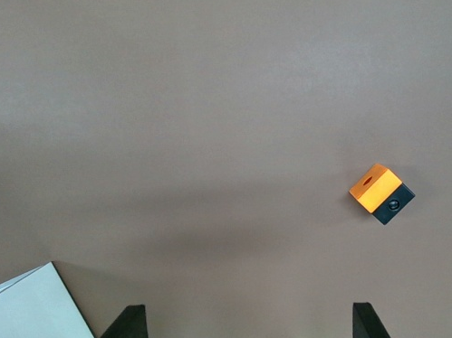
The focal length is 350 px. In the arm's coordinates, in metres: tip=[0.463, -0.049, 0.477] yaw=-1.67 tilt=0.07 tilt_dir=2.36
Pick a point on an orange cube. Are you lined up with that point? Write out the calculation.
Orange cube: at (381, 192)
Going straight down, the gripper lands at: (275, 169)
Error right in the image ≈ 0.171 m
Error up in the image ≈ -0.026 m
Image right, in the arm's axes = (cos(yaw), sin(yaw)) = (cos(-1.67), sin(-1.67)) = (-0.099, -0.995)
Image up, in the arm's axes = (-sin(yaw), cos(yaw)) = (0.995, -0.099)
Move = error right * image right + error up * image up = 0.171 * (-0.099, -0.995) + (-0.026) * (0.995, -0.099) = (-0.043, -0.168) m
Goal = tip + move = (0.463, -0.049) + (-0.043, -0.168) = (0.420, -0.217) m
Length of the move = sqrt((-0.043)^2 + (-0.168)^2) = 0.173 m
Lined up (within 0.02 m)? 0.173 >= 0.02, so no
